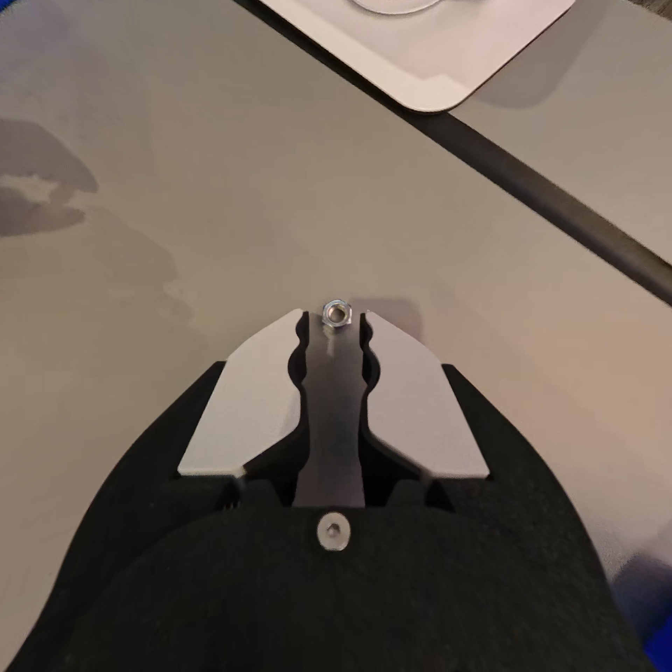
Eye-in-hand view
Say the depth of the point at (631,218). [centimetres] Just the number.
16.6

So how far away from us is the point at (359,396) in this picture? [centimetres] Just the number.
15.5

Distance from camera: which is greater, the small silver nut at (336,314) or the point at (266,138)?
point at (266,138)

Please tell me the depth of the point at (297,563) as seen from the camera. [centimetres] Just the number.
4.5

For this image, is the camera closer to the point at (656,352) or not, when compared with the point at (557,8)?
yes

